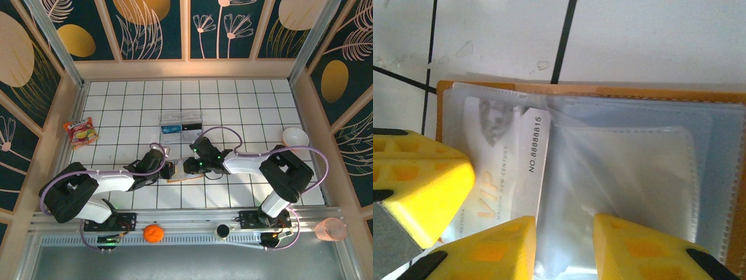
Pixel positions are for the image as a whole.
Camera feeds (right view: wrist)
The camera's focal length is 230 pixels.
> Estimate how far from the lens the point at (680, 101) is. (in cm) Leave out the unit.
7.9
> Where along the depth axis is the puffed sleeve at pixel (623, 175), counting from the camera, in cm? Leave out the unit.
8.8
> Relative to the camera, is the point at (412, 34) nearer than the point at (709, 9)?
no
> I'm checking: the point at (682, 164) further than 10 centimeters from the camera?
no
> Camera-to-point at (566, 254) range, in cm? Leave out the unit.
10.1
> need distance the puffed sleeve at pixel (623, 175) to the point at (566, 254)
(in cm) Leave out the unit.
4.4
